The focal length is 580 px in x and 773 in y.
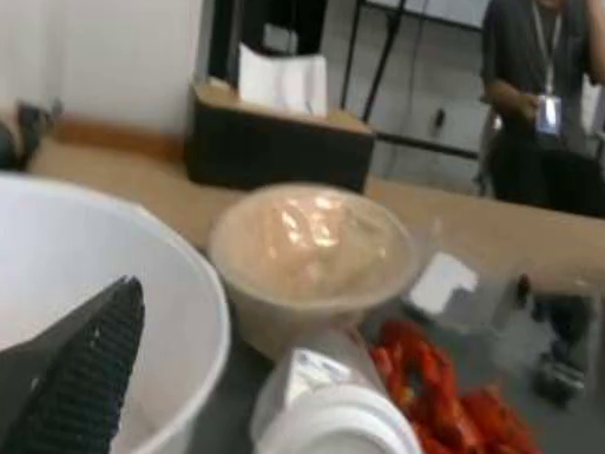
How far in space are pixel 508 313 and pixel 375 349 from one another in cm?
21.6

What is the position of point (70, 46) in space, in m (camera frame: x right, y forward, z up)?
(-0.288, 0.724, 0.169)

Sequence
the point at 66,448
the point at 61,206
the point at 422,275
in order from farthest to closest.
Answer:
1. the point at 422,275
2. the point at 61,206
3. the point at 66,448

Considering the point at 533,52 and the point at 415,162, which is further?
the point at 415,162

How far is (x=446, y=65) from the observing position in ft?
9.754

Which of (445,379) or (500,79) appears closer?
(445,379)

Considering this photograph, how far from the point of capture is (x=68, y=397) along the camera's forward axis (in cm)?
9.0

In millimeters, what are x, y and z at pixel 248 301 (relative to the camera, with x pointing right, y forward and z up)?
(-37, 403, -39)

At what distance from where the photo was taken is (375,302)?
42.1cm

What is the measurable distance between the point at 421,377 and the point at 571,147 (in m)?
1.919

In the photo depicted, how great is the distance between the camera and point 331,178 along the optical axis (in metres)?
0.746

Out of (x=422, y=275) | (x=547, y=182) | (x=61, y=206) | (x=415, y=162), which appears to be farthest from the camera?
(x=415, y=162)

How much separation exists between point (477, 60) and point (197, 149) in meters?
2.580

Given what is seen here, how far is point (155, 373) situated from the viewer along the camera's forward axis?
1.220ft

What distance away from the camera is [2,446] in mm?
76

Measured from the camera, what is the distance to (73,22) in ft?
2.348

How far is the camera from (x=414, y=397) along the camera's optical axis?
0.439 metres

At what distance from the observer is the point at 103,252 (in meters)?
0.391

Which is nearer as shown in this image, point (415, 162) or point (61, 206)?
point (61, 206)

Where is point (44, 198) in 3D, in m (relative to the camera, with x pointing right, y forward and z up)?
(-0.175, 0.396, 0.014)

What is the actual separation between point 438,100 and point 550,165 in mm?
1112

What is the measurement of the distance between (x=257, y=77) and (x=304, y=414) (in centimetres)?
51.6

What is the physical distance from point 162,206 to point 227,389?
0.264 meters
